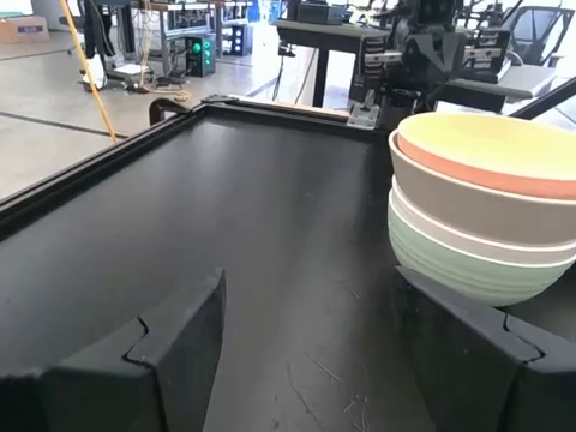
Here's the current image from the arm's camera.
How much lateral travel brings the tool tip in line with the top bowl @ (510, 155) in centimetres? right 19.0
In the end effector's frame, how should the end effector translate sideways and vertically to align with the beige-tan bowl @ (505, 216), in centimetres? right 13.7, down 2.7
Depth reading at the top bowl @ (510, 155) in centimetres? 32.9
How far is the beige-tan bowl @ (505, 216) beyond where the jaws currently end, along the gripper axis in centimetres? 13.7
